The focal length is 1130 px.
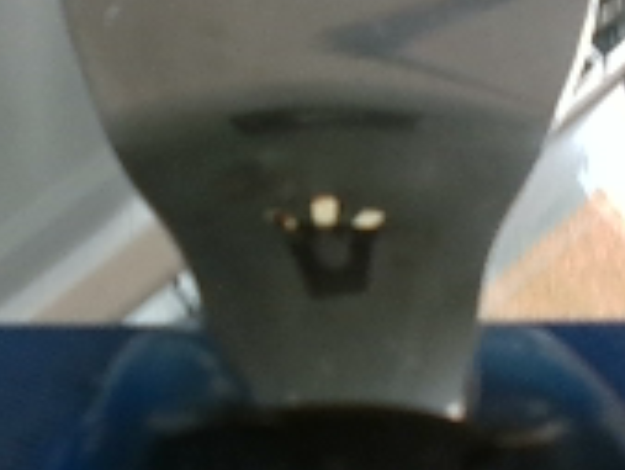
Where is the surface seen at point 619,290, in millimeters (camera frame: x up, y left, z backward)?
(-20, -114, -435)

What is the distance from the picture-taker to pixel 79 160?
0.162m

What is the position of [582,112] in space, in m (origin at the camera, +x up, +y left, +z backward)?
(0.039, -0.086, -0.368)

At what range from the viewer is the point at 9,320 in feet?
0.516

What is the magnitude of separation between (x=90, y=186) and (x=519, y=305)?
0.290m

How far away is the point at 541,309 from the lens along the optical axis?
42.9cm

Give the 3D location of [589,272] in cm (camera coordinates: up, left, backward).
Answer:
(-1.4, -10.3, -43.5)

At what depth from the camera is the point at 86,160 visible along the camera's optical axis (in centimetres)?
16.2

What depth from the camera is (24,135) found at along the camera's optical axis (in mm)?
161

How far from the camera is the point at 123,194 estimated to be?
0.163m

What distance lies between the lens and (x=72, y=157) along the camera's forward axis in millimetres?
162

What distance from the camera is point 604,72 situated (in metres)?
0.324

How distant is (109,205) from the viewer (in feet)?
0.533
